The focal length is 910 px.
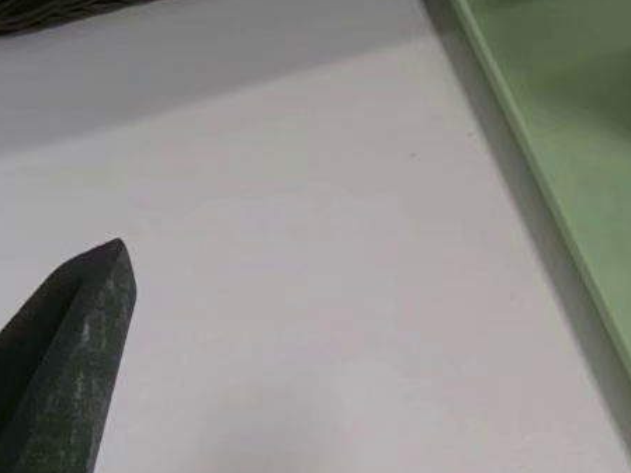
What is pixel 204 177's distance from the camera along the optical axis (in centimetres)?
31.0

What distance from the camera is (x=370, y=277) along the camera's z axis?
0.953 feet

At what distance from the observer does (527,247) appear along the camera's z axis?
0.293 m

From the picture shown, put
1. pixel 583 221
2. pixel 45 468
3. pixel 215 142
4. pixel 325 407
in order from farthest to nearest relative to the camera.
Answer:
pixel 215 142, pixel 583 221, pixel 325 407, pixel 45 468

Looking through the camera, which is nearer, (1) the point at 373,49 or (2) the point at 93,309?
(2) the point at 93,309

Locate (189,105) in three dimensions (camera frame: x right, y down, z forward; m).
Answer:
(-0.043, -0.045, 0.325)

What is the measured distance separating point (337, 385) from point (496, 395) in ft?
0.159

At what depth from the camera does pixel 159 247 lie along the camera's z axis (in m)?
0.299

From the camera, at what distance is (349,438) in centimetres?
26.6

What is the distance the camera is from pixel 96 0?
336 millimetres

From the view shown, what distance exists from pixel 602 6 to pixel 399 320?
14.6 cm

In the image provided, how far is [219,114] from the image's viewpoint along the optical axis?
12.68 inches

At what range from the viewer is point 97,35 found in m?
0.341

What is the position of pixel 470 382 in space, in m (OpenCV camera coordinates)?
(0.048, 0.045, 0.272)

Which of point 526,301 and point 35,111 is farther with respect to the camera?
point 35,111

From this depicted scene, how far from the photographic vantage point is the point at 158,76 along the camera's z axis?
33.1 centimetres

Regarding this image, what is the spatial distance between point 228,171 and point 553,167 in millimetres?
109

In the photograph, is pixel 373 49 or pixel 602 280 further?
pixel 373 49

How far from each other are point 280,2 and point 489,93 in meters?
0.086

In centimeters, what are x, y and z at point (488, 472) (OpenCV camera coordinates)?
(5.1, 7.0, 25.9)

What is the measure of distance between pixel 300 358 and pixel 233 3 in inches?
5.58

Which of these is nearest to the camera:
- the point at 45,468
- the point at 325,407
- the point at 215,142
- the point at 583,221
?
the point at 45,468

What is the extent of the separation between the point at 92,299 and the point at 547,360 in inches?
7.64
